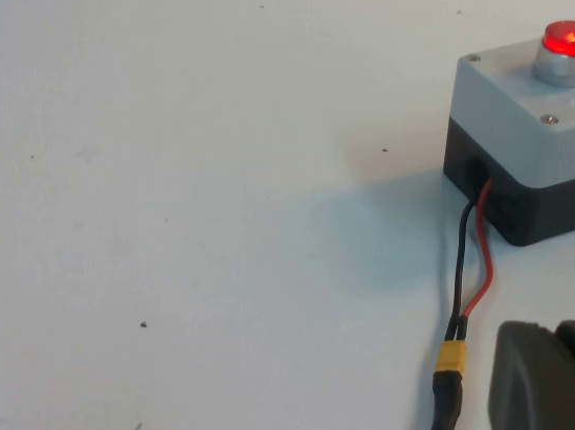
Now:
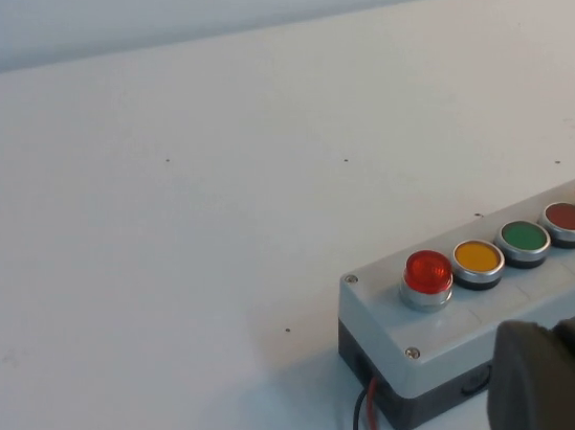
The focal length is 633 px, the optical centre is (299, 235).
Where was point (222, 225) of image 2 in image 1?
[315, 61]
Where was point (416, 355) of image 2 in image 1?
[553, 122]
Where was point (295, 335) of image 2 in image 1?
[393, 154]
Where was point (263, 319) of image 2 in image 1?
[356, 140]
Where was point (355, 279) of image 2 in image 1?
[477, 59]
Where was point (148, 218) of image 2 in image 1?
[235, 52]
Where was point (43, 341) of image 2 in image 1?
[119, 144]
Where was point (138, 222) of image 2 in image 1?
[225, 55]
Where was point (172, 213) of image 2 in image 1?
[261, 49]
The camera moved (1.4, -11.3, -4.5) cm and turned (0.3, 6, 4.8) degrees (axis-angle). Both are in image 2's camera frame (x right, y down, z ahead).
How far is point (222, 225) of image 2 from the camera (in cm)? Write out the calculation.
Same point in image 1: (315, 61)
Lens distortion: small
With the camera's turn undone = (315, 61) rotated by (-0.3, -6, -4.8) degrees = (234, 66)
Parallax in y = 66 - 225 = -159 px
Pixels from centre = 66 - 235 = -169 px
Depth = (focal length * move down - pixels from centre * move ahead) / parallax = (633 * (-11.3) - (-169) * (-4.5)) / (-159) = (-7152.9 - 760.5) / (-159) = -7913.4 / (-159) = 49.8 cm
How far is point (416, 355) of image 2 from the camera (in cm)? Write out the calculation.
Same point in image 1: (553, 122)
Lens distortion: small
With the camera's turn undone = (553, 122) rotated by (-0.3, -6, -4.8) degrees = (469, 112)
Parallax in y = 112 - 355 = -243 px
Pixels from centre = 112 - 235 = -123 px
Depth = (focal length * move down - pixels from centre * move ahead) / parallax = (633 * (-11.3) - (-123) * (-4.5)) / (-243) = (-7152.9 - 553.5) / (-243) = -7706.4 / (-243) = 31.7 cm
